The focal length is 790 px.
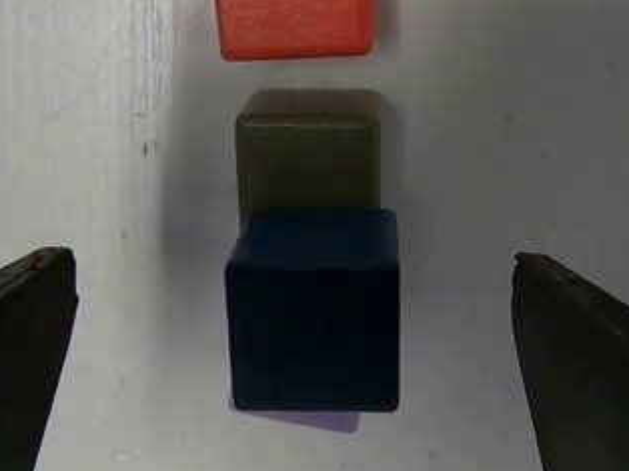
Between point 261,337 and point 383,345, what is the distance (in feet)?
0.069

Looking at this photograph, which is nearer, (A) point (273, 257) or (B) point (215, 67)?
(A) point (273, 257)

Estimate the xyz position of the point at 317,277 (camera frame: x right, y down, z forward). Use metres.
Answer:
(0.001, 0.007, 0.133)

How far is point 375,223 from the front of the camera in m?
0.150

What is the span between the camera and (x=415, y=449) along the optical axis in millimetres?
215

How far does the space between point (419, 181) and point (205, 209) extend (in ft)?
0.174

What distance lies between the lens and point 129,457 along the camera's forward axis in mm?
224

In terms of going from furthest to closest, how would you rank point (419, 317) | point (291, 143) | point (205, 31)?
point (419, 317)
point (205, 31)
point (291, 143)

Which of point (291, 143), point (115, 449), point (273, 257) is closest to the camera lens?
point (273, 257)

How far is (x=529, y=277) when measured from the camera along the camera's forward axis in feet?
0.452

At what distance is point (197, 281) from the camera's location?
0.663 ft

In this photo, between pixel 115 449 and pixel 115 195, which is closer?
pixel 115 195

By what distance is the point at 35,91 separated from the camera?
187 millimetres

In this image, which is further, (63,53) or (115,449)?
(115,449)

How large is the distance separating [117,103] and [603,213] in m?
0.119

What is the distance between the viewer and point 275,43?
0.150m

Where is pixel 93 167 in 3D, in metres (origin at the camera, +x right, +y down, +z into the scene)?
(-0.054, -0.017, 0.193)

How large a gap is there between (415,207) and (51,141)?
0.090 meters

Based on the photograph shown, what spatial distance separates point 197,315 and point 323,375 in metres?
0.074

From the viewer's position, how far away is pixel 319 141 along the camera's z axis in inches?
6.12

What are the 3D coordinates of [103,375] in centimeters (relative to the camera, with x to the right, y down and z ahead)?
(-5.7, 3.7, 21.4)

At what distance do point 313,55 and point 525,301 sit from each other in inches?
2.40

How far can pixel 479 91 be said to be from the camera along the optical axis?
178mm
